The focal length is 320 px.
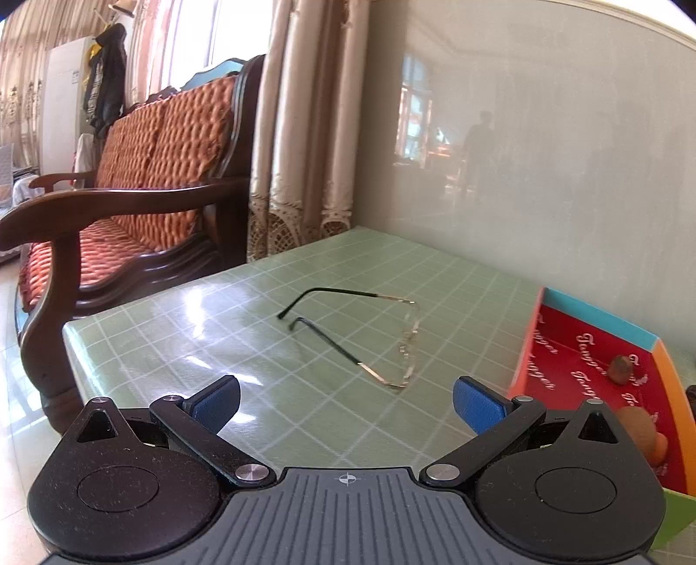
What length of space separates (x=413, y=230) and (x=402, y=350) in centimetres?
39.3

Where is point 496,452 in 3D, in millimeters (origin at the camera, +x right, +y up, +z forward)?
(36, -36, 66)

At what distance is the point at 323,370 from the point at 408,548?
204 millimetres

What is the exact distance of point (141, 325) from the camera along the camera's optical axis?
0.837 feet

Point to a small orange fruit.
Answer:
[659,448]

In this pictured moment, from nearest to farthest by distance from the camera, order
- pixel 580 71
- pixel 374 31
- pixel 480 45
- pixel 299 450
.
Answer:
pixel 299 450
pixel 580 71
pixel 480 45
pixel 374 31

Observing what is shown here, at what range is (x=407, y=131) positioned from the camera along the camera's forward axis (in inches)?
21.76

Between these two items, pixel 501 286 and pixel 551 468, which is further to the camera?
pixel 501 286

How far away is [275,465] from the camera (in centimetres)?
16.2

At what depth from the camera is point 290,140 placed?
0.532 metres

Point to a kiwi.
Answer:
[637, 428]

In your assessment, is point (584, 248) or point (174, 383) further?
point (584, 248)

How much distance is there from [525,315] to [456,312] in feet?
0.322

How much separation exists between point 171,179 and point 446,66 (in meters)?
0.731

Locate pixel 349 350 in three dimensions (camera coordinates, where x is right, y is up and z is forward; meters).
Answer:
(0.001, -0.041, 0.268)

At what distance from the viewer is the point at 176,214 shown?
2.370ft

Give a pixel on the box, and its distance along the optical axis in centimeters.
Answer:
(529,348), 19.9 centimeters

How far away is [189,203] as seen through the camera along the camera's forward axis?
0.564 m

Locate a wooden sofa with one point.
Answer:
(131, 196)

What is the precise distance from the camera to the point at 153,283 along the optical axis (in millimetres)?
594

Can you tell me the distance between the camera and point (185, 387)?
0.669 ft
